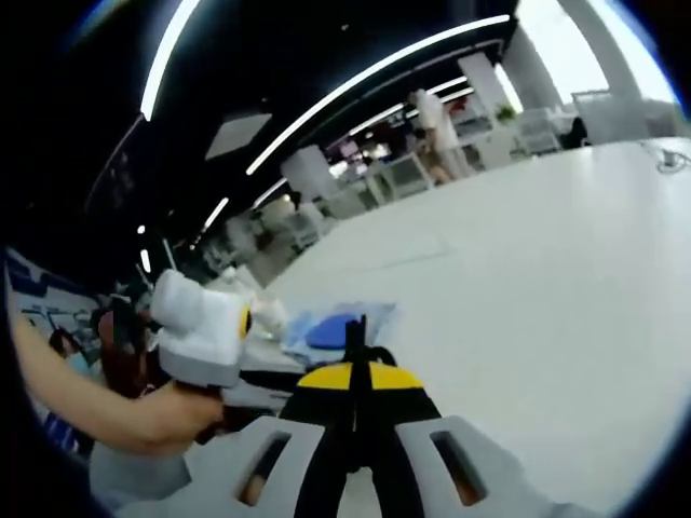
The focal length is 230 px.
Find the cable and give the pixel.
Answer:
(674, 161)

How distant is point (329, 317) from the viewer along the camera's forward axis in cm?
40.1

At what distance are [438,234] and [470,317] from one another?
0.29 metres

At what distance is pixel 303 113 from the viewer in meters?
3.62

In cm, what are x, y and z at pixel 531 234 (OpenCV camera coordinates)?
(30.4, -5.0, 30.9)

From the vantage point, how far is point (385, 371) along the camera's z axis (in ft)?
0.30

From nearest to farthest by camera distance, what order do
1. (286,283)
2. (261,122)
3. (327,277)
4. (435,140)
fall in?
(327,277), (286,283), (435,140), (261,122)

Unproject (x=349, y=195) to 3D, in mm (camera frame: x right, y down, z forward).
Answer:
(-122, -1148, 3758)

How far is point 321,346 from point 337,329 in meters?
0.04

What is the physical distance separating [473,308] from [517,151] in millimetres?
3044

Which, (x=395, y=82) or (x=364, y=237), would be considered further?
(x=395, y=82)

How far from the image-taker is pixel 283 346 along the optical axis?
38.9 cm

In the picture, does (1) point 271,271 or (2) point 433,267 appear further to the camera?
(1) point 271,271

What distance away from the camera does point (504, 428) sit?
0.12 meters

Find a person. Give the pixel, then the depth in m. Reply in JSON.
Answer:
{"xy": [438, 119], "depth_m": 1.930}

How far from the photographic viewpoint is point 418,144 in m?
2.32

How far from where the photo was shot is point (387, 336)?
0.31m

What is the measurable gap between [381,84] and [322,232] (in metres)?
3.70

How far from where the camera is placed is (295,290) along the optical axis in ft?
2.19
